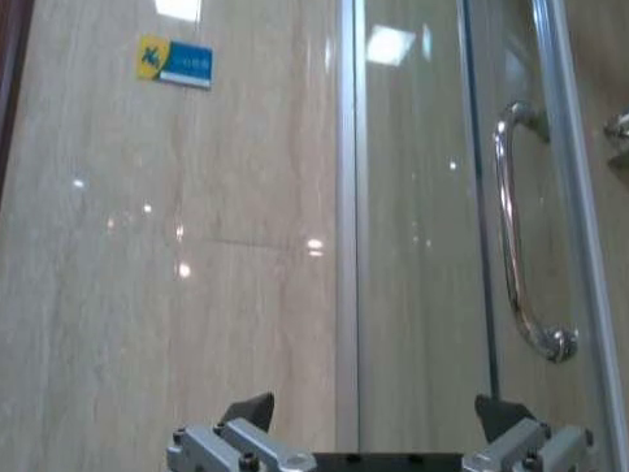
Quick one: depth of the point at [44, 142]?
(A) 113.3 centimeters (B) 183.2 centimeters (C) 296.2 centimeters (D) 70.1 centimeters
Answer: (D) 70.1 centimeters
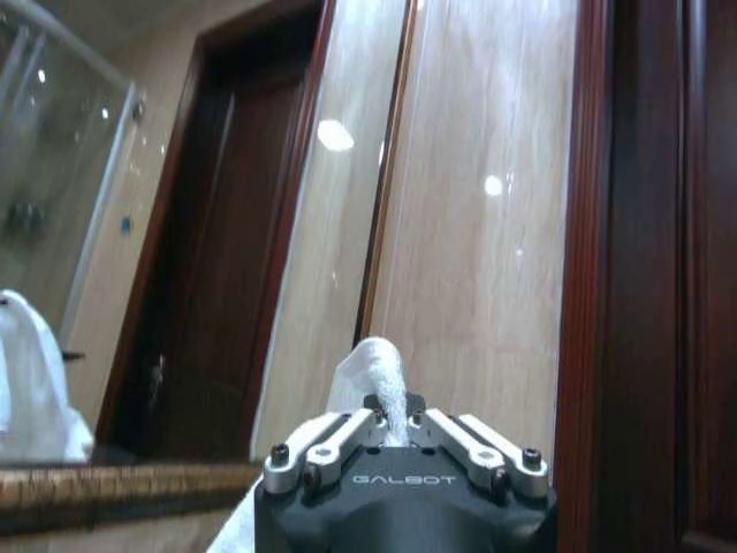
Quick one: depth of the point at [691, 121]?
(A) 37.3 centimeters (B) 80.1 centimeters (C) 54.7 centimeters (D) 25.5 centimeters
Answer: (B) 80.1 centimeters
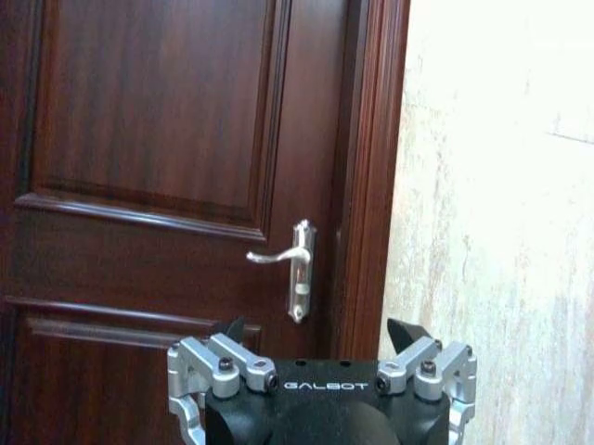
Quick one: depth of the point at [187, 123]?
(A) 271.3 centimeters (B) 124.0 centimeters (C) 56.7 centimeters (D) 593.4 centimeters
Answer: (C) 56.7 centimeters
